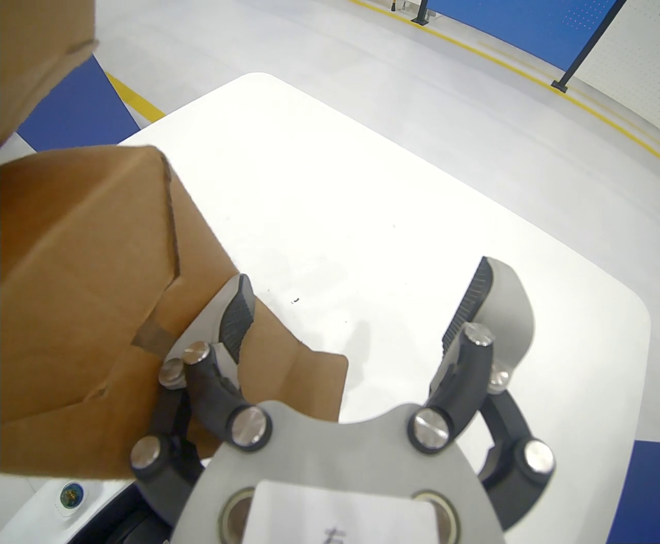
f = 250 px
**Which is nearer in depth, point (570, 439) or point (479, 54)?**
Point (570, 439)

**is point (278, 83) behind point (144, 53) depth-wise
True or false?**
False

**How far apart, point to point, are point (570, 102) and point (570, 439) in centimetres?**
291.0 cm

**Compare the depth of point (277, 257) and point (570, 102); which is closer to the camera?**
Point (277, 257)

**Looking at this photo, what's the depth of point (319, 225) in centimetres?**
41.8 cm

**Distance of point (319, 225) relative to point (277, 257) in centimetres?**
9.1 cm

